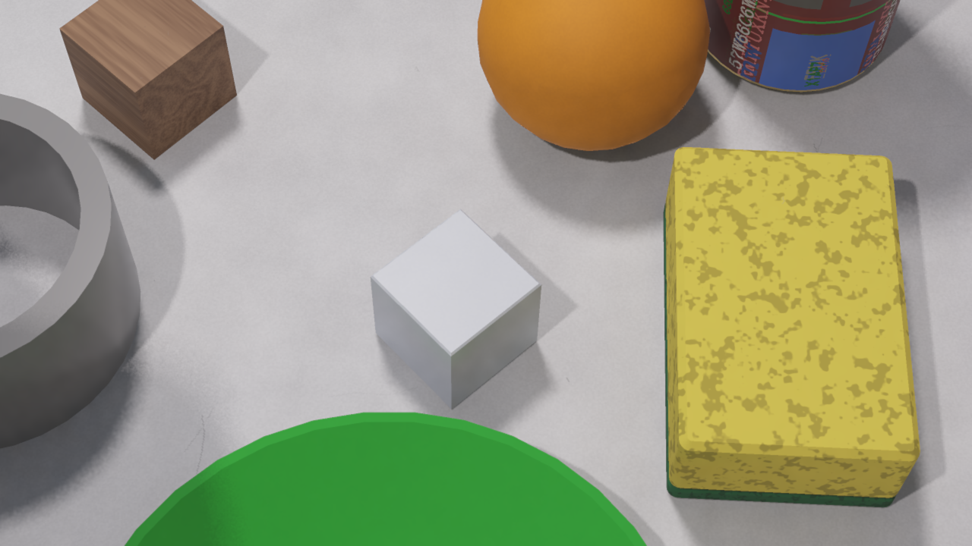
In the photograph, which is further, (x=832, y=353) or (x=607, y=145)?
(x=607, y=145)

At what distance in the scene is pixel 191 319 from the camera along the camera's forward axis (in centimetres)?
49.0

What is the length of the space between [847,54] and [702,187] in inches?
3.17

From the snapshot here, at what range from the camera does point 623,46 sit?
472 mm

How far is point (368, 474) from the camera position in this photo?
17.65 inches

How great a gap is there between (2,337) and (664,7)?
207mm

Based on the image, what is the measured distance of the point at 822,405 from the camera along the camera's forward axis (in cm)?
43.9

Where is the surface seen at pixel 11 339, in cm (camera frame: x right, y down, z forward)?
(-12.5, 1.8, 43.1)

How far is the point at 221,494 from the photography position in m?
0.439

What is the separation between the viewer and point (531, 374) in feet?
1.581

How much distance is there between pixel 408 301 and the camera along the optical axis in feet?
1.492

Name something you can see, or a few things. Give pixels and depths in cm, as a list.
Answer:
- cube [456, 308]: 45.4 cm

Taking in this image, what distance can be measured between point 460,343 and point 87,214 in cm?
10.9

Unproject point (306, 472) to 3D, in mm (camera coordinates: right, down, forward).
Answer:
(-49, 55, 446)

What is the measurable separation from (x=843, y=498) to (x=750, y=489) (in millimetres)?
27

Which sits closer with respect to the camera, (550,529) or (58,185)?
(550,529)

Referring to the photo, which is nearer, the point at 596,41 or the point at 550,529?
the point at 550,529

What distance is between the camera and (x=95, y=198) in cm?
45.4
